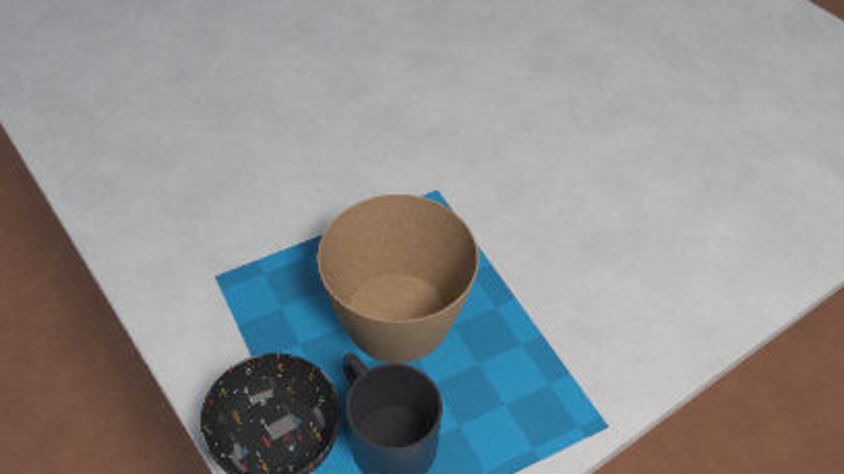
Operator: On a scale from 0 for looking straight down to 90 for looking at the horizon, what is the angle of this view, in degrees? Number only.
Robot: 39
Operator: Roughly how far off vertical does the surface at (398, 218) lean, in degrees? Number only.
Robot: 9
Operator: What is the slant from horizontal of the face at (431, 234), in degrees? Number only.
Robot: 80
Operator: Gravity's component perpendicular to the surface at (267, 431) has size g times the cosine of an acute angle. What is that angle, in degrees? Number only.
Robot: 0
